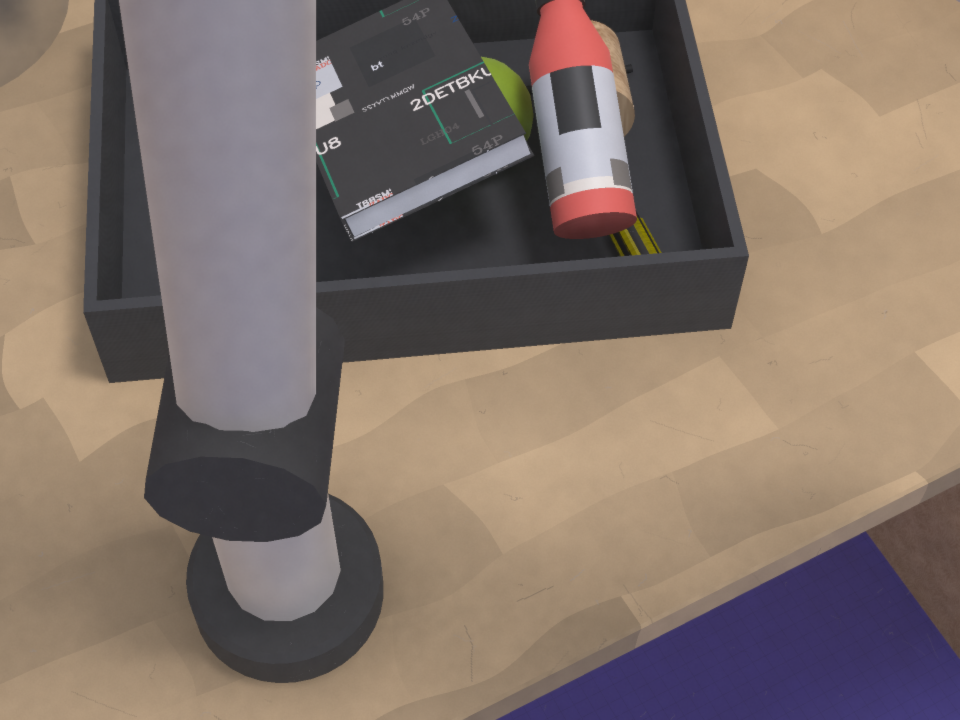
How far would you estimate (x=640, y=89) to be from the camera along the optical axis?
1.076 meters

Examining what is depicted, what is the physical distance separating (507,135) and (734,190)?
199mm

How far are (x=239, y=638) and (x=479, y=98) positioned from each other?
0.342 m

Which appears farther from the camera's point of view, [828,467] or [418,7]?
[418,7]

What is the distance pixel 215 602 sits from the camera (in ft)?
2.738

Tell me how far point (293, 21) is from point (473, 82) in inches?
18.51

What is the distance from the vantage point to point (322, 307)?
908 mm

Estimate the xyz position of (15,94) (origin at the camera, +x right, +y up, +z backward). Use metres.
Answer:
(-0.316, 0.181, -1.075)

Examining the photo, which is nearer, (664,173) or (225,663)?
(225,663)

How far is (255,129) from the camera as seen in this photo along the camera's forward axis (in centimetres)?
50.7

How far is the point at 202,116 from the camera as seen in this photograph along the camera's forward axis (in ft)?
1.631

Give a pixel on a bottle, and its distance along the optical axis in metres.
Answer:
(579, 124), 0.925 metres

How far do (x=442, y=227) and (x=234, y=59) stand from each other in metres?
0.537

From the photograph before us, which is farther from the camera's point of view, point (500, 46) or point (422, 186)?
point (500, 46)

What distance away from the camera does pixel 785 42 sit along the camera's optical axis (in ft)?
3.623

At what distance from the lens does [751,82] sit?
3.555 ft

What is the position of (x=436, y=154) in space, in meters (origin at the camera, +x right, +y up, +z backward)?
(-0.025, 0.119, -0.912)

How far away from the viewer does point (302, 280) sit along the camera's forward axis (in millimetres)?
597
